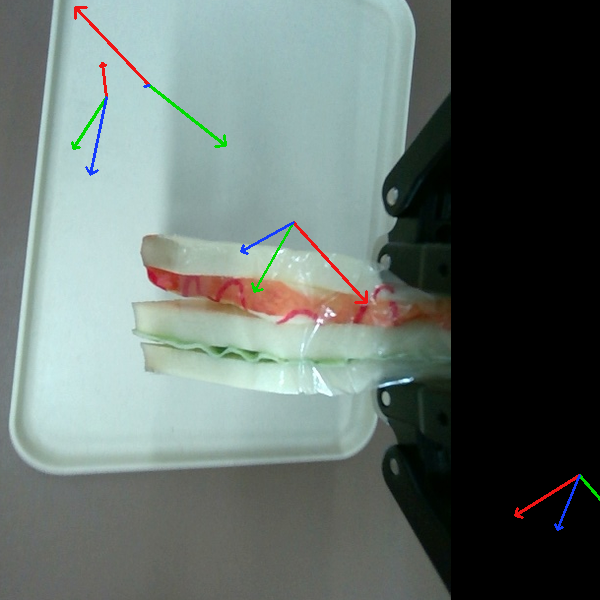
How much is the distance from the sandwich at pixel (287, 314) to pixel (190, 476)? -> Approx. 212 millimeters.
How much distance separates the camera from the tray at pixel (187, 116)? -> Approx. 261 millimeters.
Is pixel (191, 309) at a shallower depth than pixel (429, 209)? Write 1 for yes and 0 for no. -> 0
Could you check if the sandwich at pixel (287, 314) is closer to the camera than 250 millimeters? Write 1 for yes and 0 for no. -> 1
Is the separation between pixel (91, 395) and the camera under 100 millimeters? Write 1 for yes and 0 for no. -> 0
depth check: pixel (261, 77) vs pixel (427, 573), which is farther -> Pixel (427, 573).
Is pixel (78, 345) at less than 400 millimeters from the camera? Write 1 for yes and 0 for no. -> 1
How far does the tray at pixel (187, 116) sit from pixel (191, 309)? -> Approx. 191 millimeters.
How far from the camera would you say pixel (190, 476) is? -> Approx. 278 millimeters.
